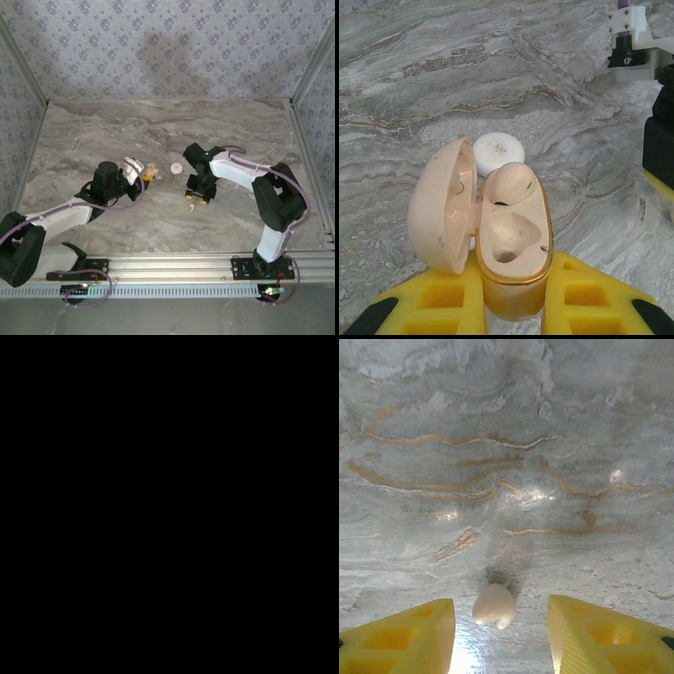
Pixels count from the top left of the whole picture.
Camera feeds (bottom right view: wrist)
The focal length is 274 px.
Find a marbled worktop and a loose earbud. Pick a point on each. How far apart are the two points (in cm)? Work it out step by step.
Marbled worktop: at (483, 444), depth ≈ 8.5 cm
Loose earbud: at (494, 605), depth ≈ 11.3 cm
Difference across the image ≈ 6.1 cm
Depth difference = 11.3 - 8.5 = 2.8 cm
Straight-line distance = sqrt(difference across the image^2 + depth difference^2) = sqrt(6.1^2 + 2.8^2) = 6.7 cm
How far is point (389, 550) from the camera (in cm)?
11.8
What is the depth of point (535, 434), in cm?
8.2
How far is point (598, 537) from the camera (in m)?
0.099
